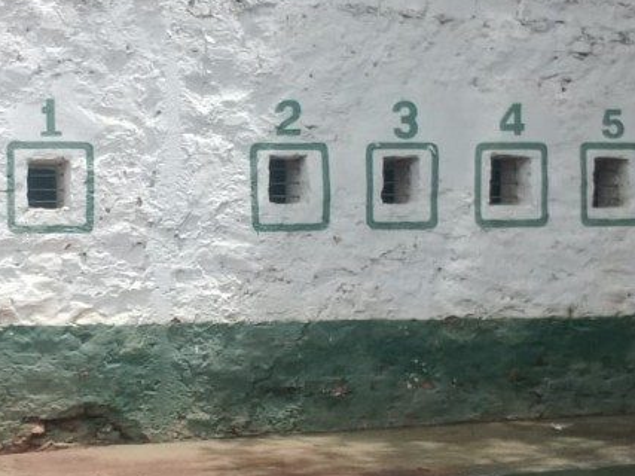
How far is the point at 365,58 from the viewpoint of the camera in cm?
767

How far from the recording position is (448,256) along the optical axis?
7.88m

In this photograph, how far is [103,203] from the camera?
706 centimetres

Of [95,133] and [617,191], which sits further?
[617,191]

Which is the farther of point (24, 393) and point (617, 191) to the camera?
point (617, 191)

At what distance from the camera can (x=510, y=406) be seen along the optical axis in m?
8.06

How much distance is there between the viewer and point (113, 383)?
279 inches

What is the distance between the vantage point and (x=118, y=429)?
711 centimetres

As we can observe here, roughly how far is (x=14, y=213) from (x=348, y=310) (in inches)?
77.6

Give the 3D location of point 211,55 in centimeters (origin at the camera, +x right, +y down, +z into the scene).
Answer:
(-58, -100, 731)

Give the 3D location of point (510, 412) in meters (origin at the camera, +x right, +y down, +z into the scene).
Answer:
(1.12, 1.02, 8.06)

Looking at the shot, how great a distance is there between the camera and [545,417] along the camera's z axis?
321 inches

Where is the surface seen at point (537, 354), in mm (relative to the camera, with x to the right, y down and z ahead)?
(1282, 686, 8120)

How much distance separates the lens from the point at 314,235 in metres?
7.56

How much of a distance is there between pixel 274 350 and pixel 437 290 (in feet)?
3.45

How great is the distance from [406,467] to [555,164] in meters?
2.33

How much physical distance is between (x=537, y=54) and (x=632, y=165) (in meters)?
0.92

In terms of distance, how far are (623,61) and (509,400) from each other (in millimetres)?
2144

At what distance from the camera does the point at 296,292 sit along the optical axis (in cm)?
750

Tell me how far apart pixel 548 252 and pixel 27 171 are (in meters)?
3.14
